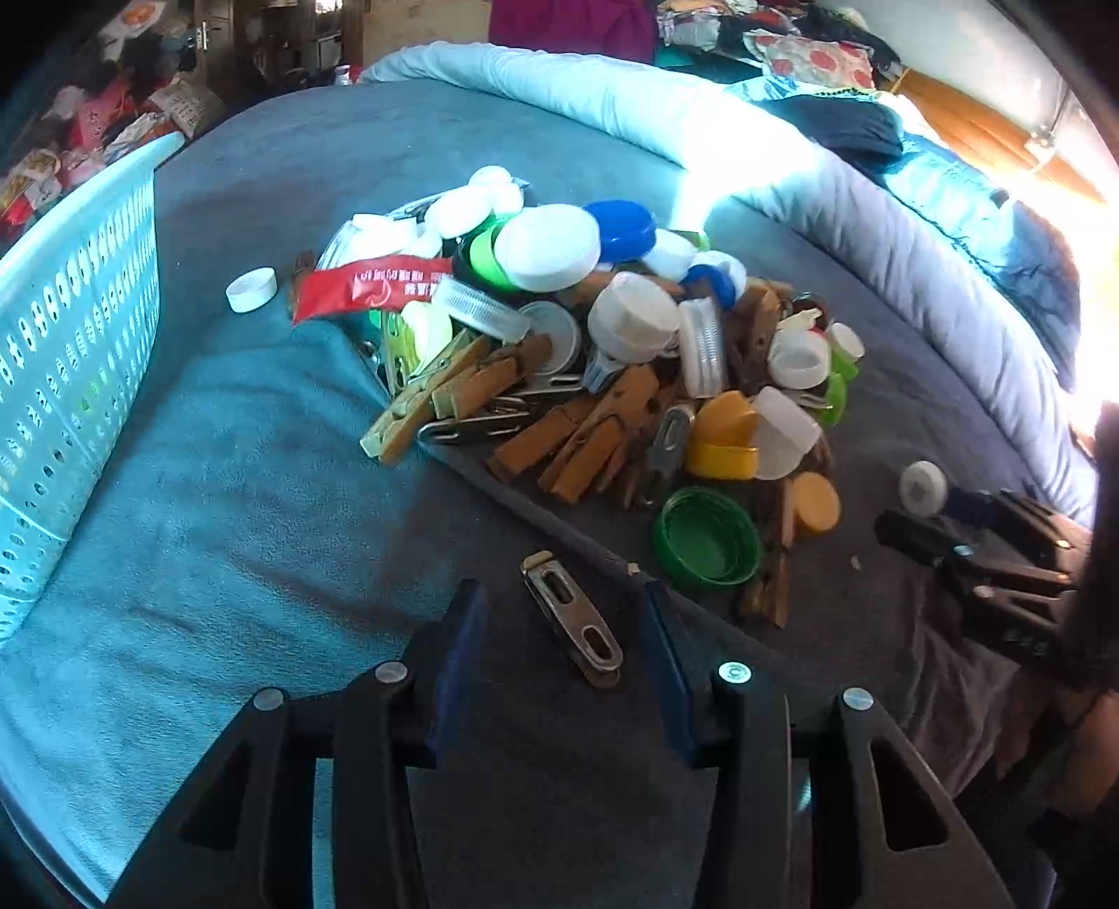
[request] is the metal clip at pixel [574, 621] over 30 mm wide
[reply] No.
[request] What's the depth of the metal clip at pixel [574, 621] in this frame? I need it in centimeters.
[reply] 11.7 cm.
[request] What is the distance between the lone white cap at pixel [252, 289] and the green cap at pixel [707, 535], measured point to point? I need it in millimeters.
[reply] 249 mm.
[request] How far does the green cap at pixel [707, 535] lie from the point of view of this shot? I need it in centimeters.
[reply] 14.9 cm.
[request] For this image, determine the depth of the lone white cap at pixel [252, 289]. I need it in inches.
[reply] 6.6 in.
